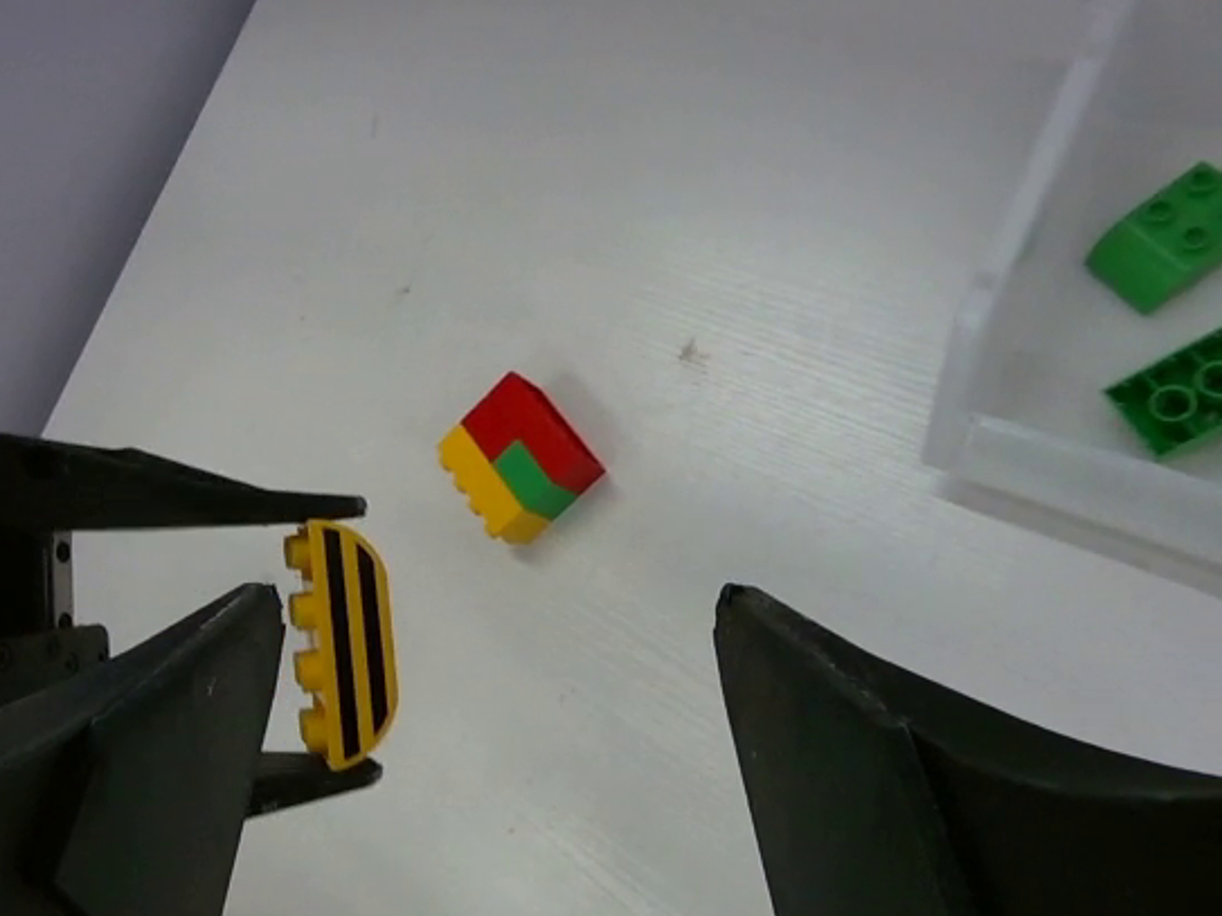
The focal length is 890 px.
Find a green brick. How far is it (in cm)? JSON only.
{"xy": [1164, 246], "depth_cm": 32.4}
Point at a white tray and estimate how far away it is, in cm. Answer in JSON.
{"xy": [1045, 322], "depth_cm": 35.5}
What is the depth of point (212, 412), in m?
0.606
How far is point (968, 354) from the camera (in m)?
0.306
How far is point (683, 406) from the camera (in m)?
0.431
